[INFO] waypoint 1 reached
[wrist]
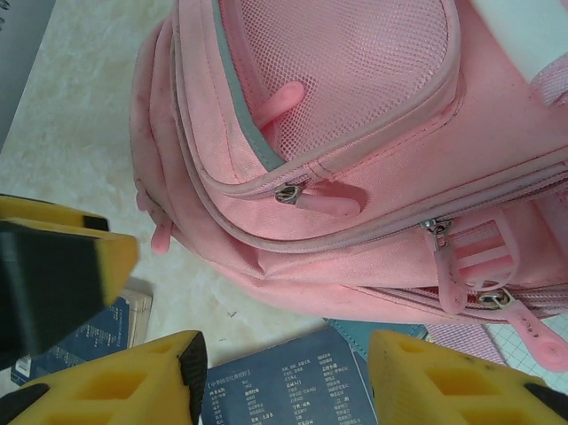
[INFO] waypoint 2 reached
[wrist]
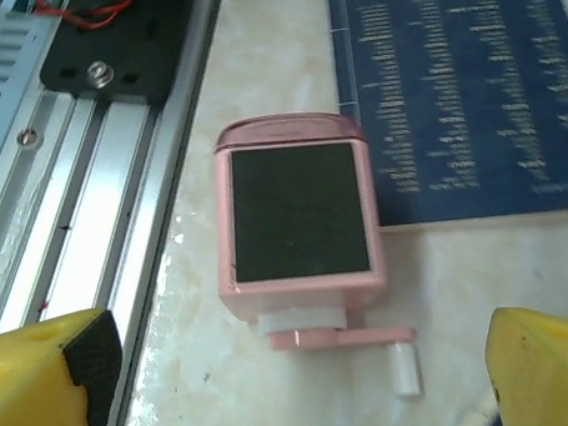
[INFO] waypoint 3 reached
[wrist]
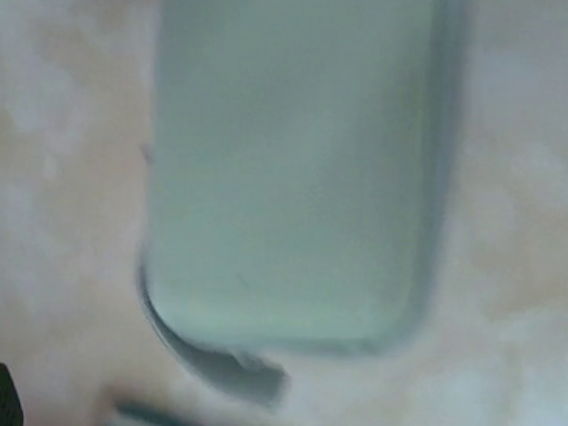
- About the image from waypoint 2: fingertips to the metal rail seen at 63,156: 20.4 centimetres
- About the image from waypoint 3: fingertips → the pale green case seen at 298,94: 7.1 centimetres
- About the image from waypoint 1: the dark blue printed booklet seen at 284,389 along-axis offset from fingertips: 9.2 centimetres
